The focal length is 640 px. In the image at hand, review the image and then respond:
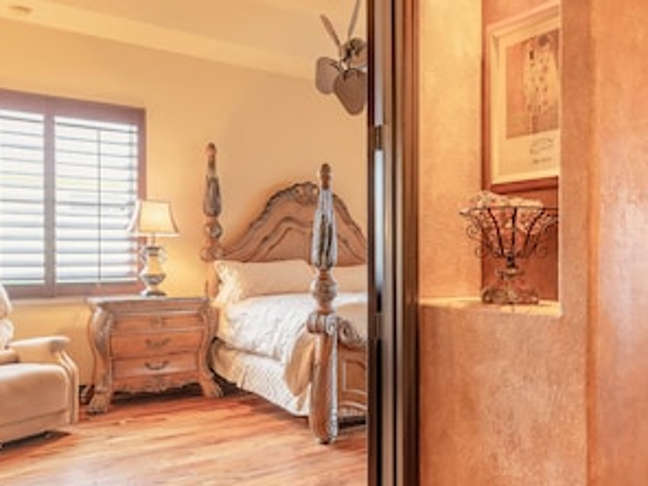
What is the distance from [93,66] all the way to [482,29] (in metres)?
4.15

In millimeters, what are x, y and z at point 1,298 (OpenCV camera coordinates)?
(-2140, 389, 4841)

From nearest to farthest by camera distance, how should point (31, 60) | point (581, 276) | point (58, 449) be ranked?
point (581, 276) → point (58, 449) → point (31, 60)

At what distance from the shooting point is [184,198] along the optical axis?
5.89m

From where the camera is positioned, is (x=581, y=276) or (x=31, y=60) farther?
(x=31, y=60)

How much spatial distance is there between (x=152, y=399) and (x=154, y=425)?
0.81 m

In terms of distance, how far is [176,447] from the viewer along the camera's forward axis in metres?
4.05

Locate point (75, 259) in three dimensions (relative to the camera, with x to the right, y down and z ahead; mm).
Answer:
(-1910, 138, 5534)

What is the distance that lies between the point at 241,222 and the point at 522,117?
429 cm

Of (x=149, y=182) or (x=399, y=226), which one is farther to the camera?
(x=149, y=182)

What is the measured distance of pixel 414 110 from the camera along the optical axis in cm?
206

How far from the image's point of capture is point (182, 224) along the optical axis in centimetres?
588

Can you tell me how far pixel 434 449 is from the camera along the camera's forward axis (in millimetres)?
2034

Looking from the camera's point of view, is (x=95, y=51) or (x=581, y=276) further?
(x=95, y=51)

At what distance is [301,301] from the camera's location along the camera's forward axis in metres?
4.95

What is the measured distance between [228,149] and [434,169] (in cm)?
417

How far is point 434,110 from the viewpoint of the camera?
2129mm

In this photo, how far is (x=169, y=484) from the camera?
3.39 metres

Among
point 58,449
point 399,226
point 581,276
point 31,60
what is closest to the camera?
point 581,276

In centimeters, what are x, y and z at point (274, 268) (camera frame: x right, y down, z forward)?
(-39, 23, 583)

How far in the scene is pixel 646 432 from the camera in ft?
5.24

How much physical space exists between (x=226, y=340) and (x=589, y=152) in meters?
4.22

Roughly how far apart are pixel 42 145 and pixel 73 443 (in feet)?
7.79
